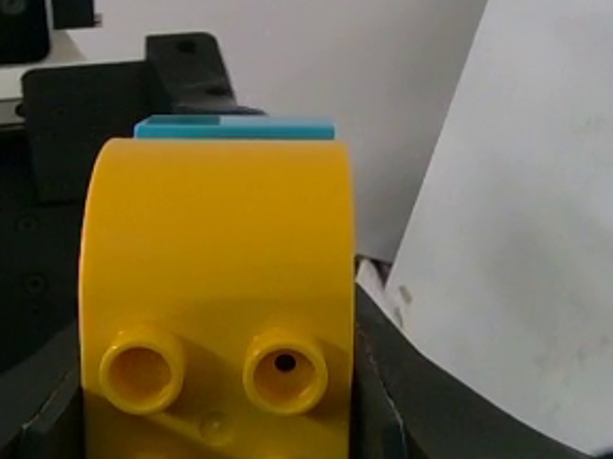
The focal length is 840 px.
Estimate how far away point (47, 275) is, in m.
0.221
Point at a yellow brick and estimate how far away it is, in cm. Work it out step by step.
Location: (218, 241)
Endpoints: (81, 368), (352, 368)
Span in the image = 352 - 81 = 271 px
Real span ~ 3.2 cm
Distance = focal length * real span / span in the image = 840 * 3.2 / 271 = 9.9 cm
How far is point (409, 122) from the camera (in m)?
0.718
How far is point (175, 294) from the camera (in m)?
0.100
